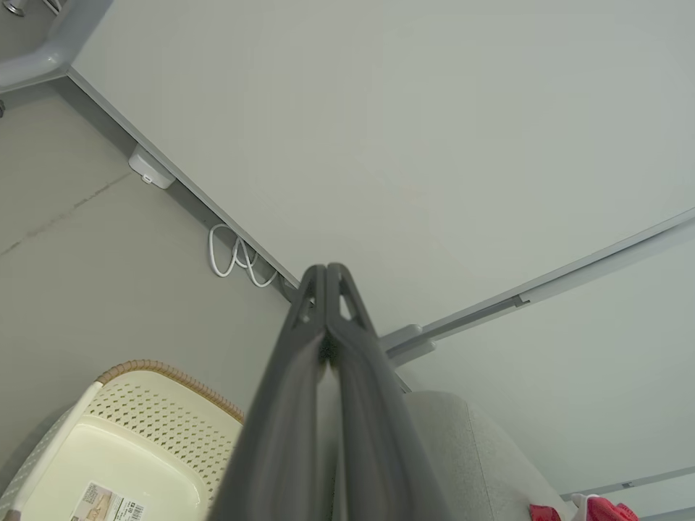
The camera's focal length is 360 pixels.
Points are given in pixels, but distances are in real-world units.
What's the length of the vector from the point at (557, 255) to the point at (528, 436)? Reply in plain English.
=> Best guess: 76.8 cm.
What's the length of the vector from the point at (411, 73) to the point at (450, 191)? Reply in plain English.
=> Best guess: 24.2 cm.
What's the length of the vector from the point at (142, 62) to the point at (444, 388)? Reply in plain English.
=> Best guess: 113.5 cm.
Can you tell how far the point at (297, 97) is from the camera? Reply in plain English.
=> I'd say 62.2 cm.
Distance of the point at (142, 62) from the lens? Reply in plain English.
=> It's roughly 59.4 cm from the lens.
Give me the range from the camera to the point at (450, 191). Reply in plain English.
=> Roughly 72.0 cm from the viewpoint.
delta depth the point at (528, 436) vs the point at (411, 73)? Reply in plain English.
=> 64.5 cm.
